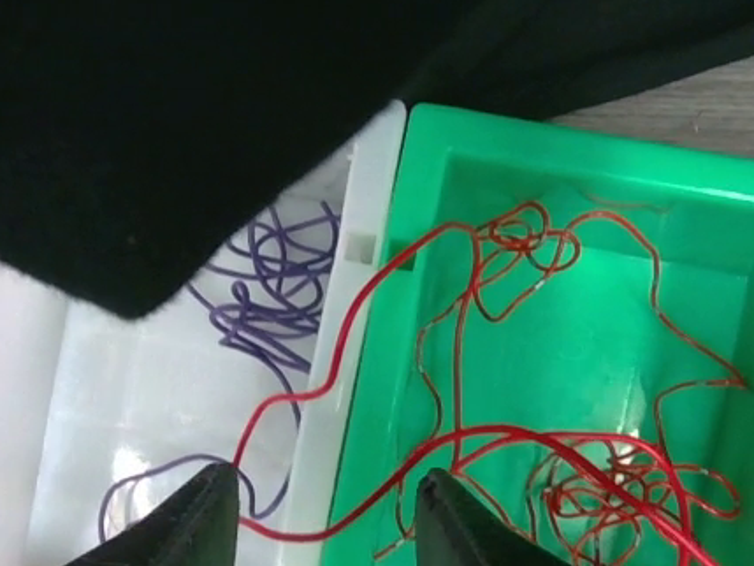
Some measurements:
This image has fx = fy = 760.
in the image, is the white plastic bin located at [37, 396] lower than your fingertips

no

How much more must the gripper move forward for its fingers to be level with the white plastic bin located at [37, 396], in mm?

80

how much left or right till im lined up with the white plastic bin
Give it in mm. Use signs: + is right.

-97

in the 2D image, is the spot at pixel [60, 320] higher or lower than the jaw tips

higher

